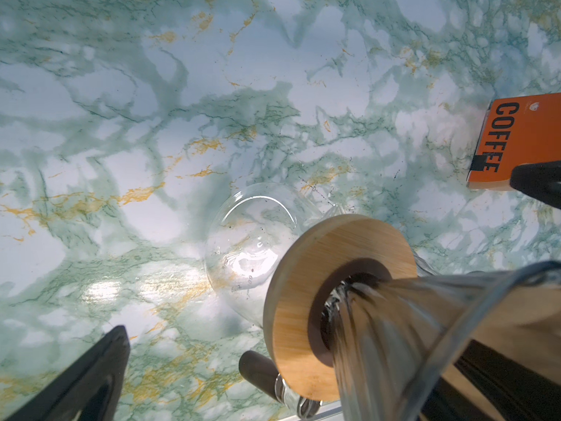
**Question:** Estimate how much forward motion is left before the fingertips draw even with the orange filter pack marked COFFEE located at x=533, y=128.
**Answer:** Around 239 mm forward.

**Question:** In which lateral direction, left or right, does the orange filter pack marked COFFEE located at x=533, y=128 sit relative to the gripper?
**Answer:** Right, no doubt.

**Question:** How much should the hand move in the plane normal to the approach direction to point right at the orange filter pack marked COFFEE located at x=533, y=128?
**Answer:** Move the gripper 356 mm right and 22 mm up.

